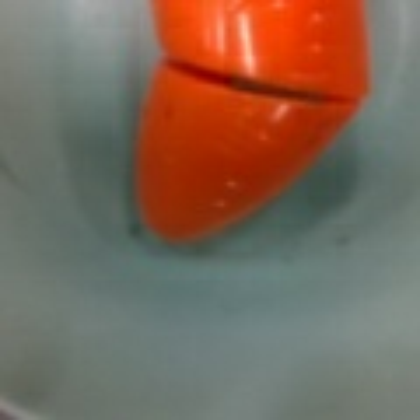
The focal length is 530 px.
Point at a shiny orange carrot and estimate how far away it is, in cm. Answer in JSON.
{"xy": [246, 96], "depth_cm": 8.0}
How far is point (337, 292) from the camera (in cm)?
11.7
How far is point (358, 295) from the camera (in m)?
0.115
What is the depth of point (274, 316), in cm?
11.5
